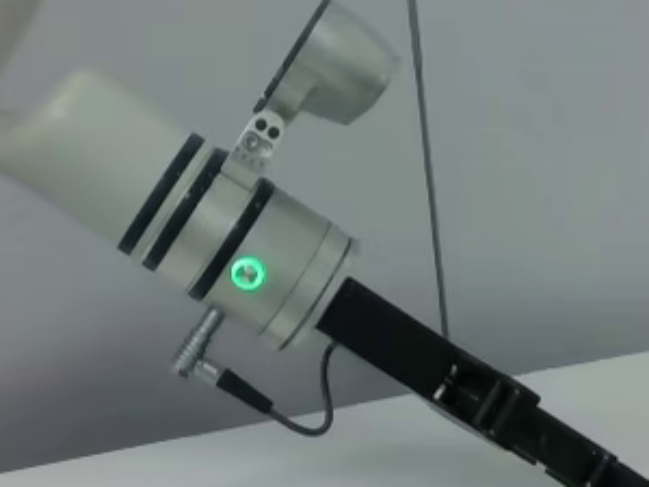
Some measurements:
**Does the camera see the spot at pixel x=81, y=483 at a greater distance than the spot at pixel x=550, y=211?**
No

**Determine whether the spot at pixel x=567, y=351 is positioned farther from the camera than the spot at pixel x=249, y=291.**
Yes

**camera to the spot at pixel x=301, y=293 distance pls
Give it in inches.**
20.8 inches

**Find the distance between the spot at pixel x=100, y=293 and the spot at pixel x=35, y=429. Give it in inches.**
3.9 inches

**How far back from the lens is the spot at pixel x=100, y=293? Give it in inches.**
32.4 inches

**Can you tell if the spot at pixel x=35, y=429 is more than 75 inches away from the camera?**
No

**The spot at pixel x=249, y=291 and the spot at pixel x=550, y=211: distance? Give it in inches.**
14.1 inches

